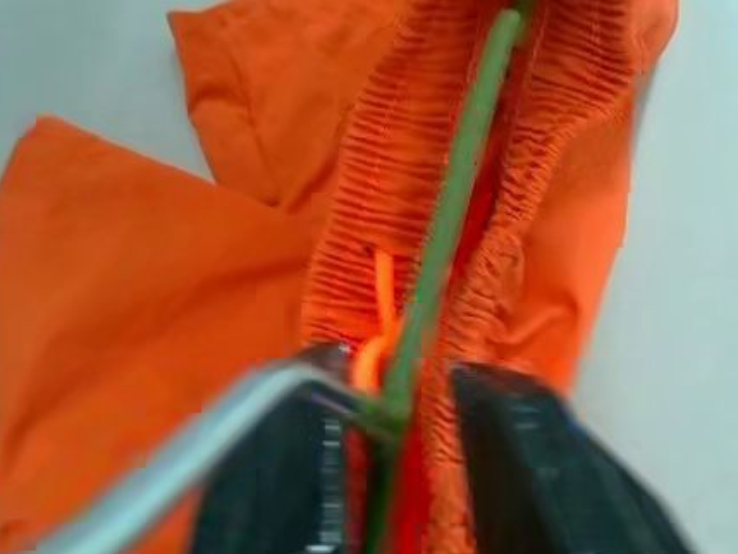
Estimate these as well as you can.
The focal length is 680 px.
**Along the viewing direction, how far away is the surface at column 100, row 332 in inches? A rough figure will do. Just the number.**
10

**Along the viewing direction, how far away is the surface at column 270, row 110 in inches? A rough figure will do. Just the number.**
11

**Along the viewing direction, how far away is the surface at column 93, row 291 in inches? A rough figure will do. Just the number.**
10

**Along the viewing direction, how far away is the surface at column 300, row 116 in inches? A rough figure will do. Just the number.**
11

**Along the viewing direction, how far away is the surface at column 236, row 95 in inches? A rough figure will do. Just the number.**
12

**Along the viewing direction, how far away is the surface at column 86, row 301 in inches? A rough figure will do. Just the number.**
10

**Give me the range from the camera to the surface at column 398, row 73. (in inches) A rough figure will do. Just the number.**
5

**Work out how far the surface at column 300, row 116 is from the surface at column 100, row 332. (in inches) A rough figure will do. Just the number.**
5

